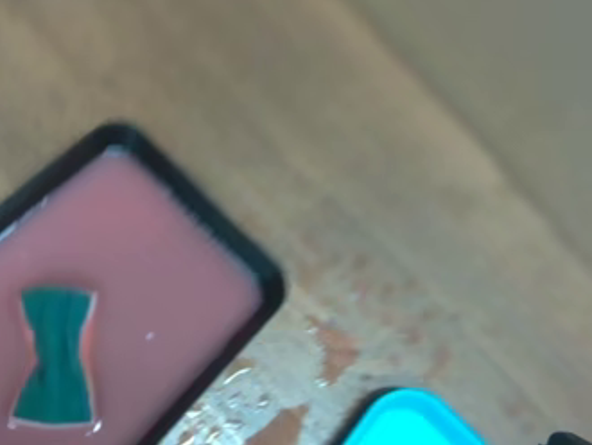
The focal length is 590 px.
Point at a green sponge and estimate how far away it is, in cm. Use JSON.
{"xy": [54, 402], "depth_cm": 39.0}
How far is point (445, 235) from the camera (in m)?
0.538
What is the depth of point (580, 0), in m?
0.443
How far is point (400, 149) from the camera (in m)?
0.550
